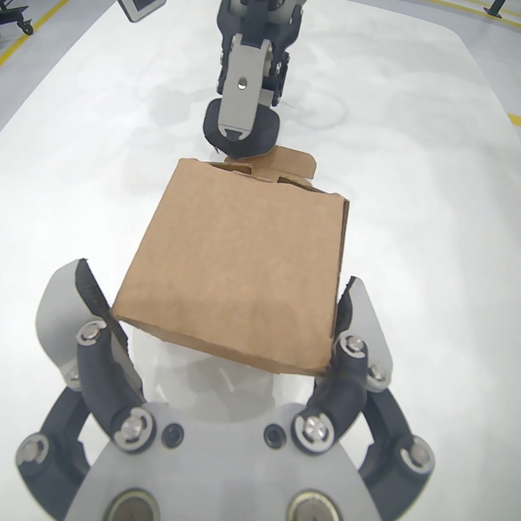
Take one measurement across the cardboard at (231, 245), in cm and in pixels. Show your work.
True size ≈ 8.1 cm
Edges: (150, 222), (338, 277)
Size in pixels = sqrt((338 - 150)^2 + (277 - 222)^2) = 196 px
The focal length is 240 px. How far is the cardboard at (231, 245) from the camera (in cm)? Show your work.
Depth = focal length * true size / size in pixels = 240 * 8.1 / 196 = 9.9 cm
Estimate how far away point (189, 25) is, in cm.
32.0
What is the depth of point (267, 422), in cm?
6.1
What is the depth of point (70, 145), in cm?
22.8
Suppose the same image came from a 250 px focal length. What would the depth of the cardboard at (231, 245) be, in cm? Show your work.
Depth = focal length * true size / size in pixels = 250 * 8.1 / 196 = 10.3 cm
